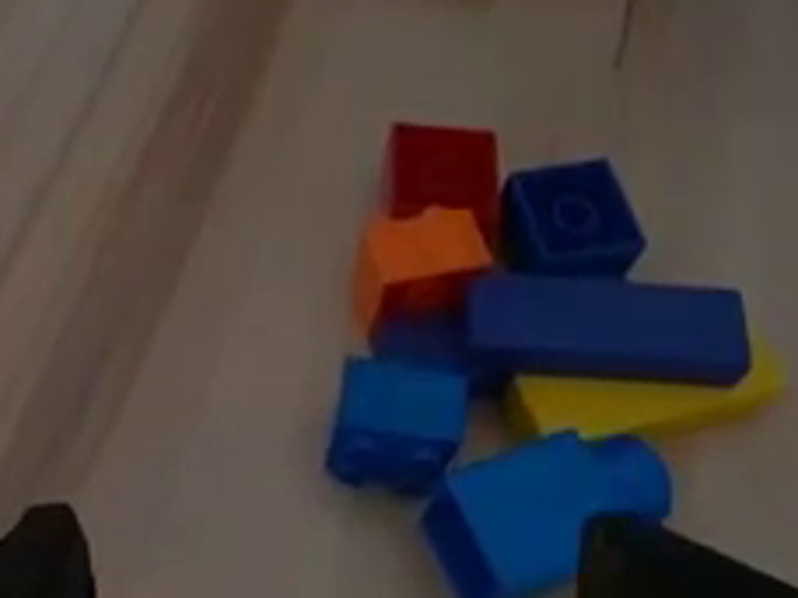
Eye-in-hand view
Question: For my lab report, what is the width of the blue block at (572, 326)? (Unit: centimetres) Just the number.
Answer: 2.7

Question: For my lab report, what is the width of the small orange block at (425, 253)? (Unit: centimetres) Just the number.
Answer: 2.5

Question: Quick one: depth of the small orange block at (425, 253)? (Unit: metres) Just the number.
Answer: 0.312

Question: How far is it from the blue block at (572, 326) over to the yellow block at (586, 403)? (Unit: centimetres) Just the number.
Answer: 2.2

